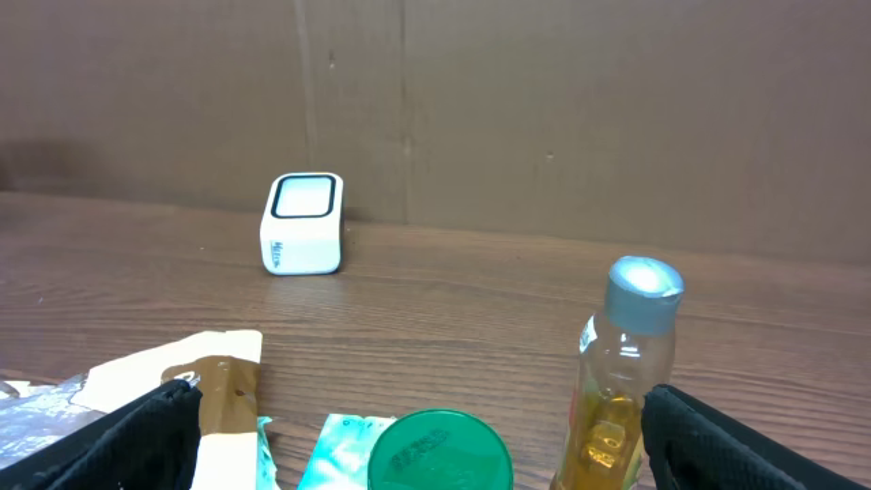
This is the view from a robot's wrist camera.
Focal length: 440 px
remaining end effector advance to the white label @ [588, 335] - 0.11 m
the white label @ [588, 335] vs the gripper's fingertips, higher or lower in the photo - higher
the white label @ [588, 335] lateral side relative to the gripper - right
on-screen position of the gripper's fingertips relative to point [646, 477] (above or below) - above
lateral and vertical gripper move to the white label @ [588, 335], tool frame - 0.08 m right, 0.06 m down
